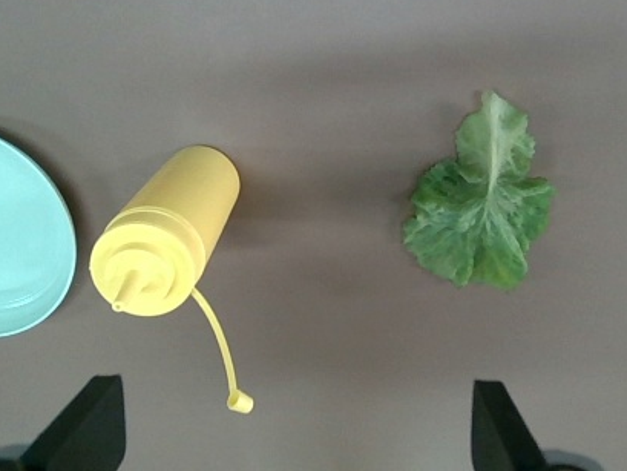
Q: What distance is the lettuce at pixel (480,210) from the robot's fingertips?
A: about 34.7cm
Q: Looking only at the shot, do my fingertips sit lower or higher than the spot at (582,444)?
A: higher
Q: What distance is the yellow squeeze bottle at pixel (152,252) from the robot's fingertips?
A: about 19.9cm
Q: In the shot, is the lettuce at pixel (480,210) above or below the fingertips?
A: above
